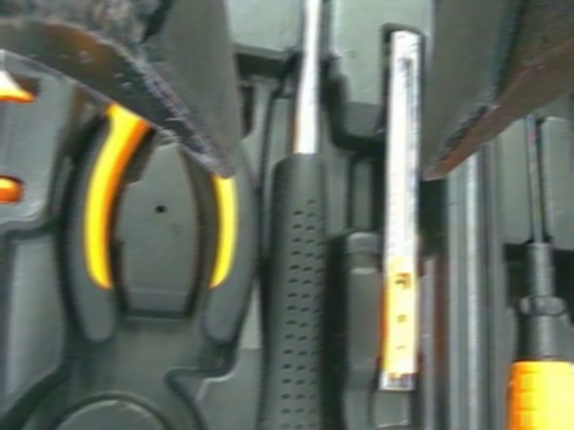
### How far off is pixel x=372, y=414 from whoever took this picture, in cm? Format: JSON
{"value_cm": 19.4}

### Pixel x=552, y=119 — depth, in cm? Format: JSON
{"value_cm": 23.5}

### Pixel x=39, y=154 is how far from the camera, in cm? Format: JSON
{"value_cm": 18.6}

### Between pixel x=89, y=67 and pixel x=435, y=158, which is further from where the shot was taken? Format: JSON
{"value": "pixel x=435, y=158"}

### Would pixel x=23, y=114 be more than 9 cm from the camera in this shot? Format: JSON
{"value": true}

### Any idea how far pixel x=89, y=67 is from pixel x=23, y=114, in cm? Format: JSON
{"value_cm": 11.6}

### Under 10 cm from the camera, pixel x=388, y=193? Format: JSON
{"value": false}

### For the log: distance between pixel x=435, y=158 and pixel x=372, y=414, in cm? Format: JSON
{"value_cm": 10.0}

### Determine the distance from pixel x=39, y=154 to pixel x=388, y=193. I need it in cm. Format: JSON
{"value_cm": 10.8}

